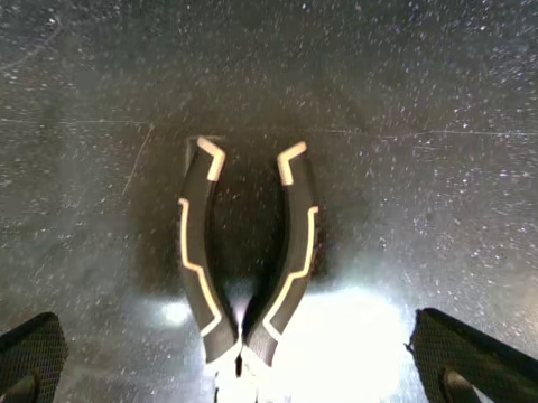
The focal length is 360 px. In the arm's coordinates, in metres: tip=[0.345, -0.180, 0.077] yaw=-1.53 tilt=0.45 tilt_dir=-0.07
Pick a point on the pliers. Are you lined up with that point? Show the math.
Pliers: pixel (196, 258)
Spot straight below the gripper: (232, 279)
Offset right in the image ≈ -0.014 m
Offset up in the image ≈ 0.013 m
Image right, in the arm's axes = (cos(yaw), sin(yaw)) = (cos(-1.53), sin(-1.53)) = (0.041, -0.999)
Image up, in the arm's axes = (-sin(yaw), cos(yaw)) = (0.999, 0.041)
Move = offset right × image right + offset up × image up = -0.014 × (0.041, -0.999) + 0.013 × (0.999, 0.041) = (0.012, 0.015) m
Goal = tip + move = (0.345, -0.180) + (0.012, 0.015) = (0.357, -0.165) m
Length of the move = √(0.012² + 0.015²) = 0.019 m
Lined up (within 0.02 m)? 0.019 < 0.02, so yes
